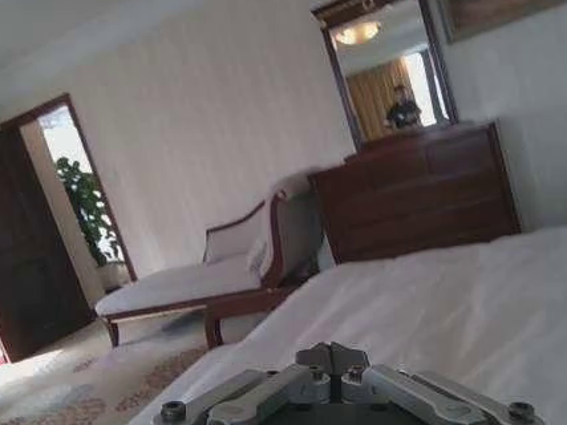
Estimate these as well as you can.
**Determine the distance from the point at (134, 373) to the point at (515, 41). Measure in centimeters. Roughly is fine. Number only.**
306

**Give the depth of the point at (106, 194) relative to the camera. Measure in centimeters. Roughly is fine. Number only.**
453

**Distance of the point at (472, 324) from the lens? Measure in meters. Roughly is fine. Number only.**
0.99

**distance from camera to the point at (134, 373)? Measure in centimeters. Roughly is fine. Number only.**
323

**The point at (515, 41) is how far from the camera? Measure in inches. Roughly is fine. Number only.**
120

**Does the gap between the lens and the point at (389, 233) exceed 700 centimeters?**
No

